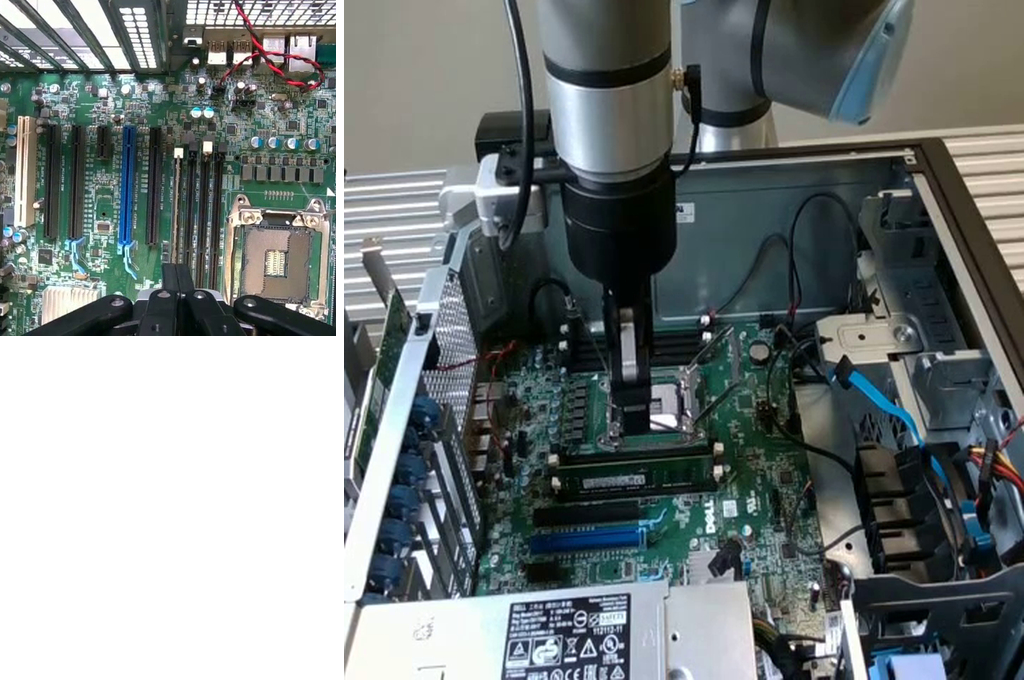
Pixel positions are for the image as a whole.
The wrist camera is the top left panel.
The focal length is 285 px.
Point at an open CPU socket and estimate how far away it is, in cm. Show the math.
Position in the image: (278, 260)
Edges: (228, 254), (327, 259)
Apparent size = sqrt((327 - 228)**2 + (259 - 254)**2) = 99 px
Real size ~ 7.5 cm
Depth = focal length * real size / apparent size = 285 * 7.5 / 99 = 21.6 cm
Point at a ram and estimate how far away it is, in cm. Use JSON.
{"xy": [177, 199], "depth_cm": 21.4}
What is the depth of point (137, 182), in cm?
22.6
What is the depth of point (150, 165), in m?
0.21
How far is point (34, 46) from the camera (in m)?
0.18
